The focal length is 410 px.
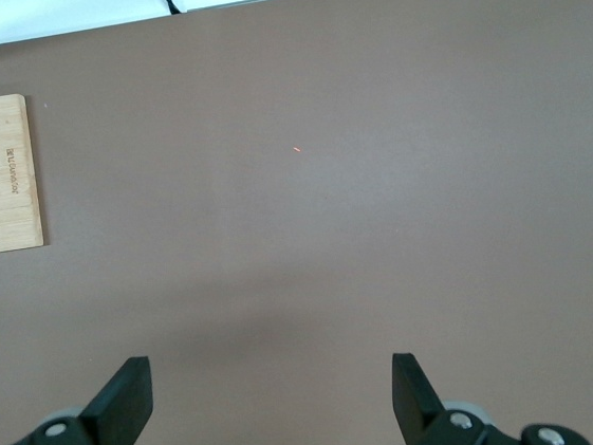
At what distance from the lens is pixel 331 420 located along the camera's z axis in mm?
620

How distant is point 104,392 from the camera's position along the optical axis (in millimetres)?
124

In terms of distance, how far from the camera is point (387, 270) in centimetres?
61.5

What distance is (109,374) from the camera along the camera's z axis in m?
0.633

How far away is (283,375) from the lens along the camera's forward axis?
2.042 feet

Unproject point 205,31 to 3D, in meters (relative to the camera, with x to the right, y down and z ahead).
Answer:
(-0.140, -0.295, 0.622)

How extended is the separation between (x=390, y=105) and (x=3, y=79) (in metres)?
0.605

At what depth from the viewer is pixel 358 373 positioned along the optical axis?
0.618 metres

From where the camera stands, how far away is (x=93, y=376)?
2.081 ft

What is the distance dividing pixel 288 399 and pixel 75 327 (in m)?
0.346

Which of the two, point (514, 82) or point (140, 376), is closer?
point (140, 376)

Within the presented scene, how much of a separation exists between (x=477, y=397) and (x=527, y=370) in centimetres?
8.6

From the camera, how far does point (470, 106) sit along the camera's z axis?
1.993 ft

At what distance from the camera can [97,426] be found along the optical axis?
115 mm

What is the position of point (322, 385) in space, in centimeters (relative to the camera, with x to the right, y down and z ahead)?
(4.0, 24.5, 62.0)

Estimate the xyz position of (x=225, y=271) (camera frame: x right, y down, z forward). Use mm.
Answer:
(-107, 74, 625)

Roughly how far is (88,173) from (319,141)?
0.361m

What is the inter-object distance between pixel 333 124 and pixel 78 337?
1.678 feet

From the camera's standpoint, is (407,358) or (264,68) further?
(264,68)

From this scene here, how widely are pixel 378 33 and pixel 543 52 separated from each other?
0.250m

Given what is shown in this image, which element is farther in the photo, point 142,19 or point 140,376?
point 142,19
